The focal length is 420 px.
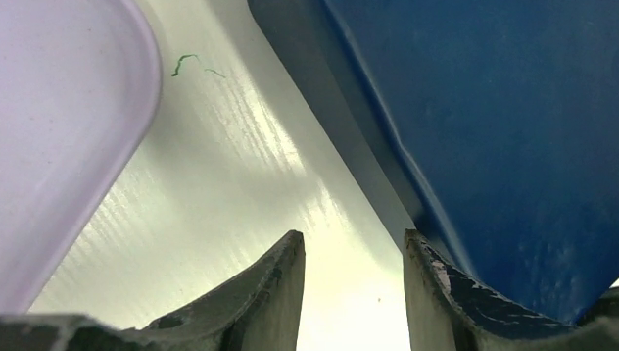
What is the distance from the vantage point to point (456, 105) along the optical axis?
0.122 m

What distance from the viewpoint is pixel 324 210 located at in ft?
0.610

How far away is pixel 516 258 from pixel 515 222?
1.4cm

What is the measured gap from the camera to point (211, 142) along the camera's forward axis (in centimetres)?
16.4

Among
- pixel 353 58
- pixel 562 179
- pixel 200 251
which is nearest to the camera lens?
pixel 353 58

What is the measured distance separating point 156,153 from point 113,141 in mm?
14

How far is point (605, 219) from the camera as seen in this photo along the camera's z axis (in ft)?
0.510

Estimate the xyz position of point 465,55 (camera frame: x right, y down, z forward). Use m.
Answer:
(0.046, -0.035, 0.119)

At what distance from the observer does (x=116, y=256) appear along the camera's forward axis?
16.1 cm

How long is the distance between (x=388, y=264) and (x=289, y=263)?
4.06 inches

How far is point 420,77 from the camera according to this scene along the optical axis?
11.6 cm

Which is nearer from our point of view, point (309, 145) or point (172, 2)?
point (172, 2)

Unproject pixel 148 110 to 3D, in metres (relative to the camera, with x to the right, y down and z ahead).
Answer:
(-0.055, -0.022, 0.153)

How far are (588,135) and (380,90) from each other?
0.289 ft

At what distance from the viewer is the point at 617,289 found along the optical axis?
0.575 feet

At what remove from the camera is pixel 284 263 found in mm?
110

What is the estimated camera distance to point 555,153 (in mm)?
139

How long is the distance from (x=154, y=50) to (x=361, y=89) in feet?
0.257

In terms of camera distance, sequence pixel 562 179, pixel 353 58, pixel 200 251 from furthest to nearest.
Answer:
1. pixel 200 251
2. pixel 562 179
3. pixel 353 58

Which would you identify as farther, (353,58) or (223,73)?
(223,73)

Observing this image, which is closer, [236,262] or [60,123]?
[60,123]

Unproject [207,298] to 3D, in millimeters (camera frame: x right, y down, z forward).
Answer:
(-21, 26, 90)
